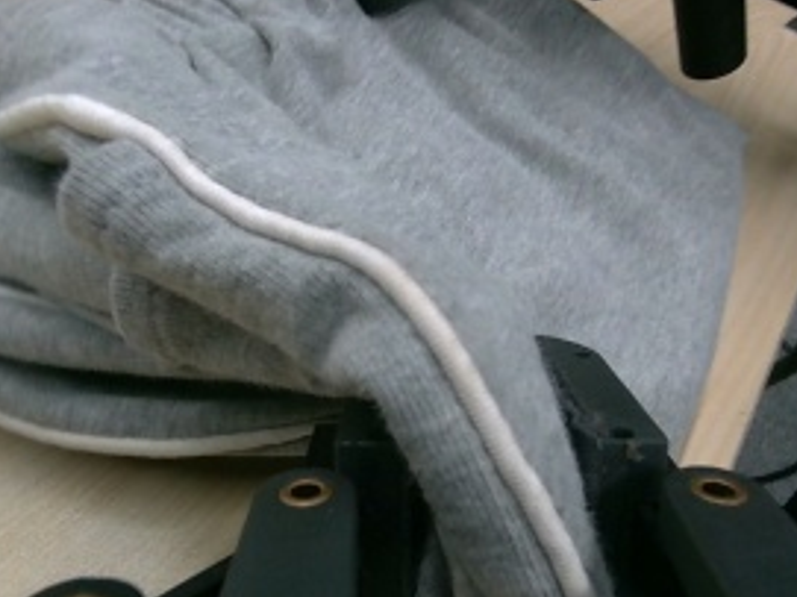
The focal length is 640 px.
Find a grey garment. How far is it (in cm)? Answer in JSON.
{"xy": [101, 413], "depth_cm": 9.8}
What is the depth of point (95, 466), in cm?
11.5
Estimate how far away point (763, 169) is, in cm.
24.7
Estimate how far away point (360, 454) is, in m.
0.08
